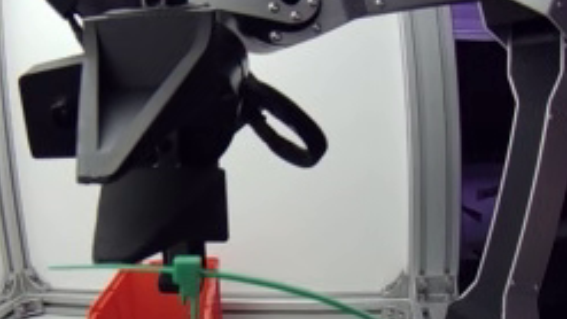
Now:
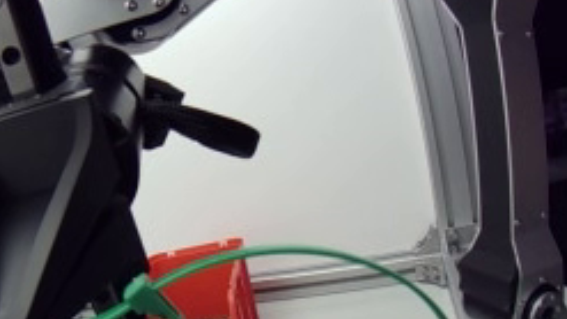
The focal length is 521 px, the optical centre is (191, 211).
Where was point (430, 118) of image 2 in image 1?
[418, 169]
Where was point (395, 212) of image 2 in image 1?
[370, 255]
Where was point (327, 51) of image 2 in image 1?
[328, 89]
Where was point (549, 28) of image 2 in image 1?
hidden
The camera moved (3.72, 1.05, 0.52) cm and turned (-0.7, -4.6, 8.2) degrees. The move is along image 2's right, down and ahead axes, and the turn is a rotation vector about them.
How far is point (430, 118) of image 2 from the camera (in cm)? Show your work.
In image 1: (418, 169)
Lens distortion: too large to triangulate
Estimated depth ≈ 66.5 cm
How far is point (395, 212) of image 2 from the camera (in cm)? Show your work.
In image 1: (370, 255)
Lens distortion: too large to triangulate
Estimated depth ≈ 75.1 cm
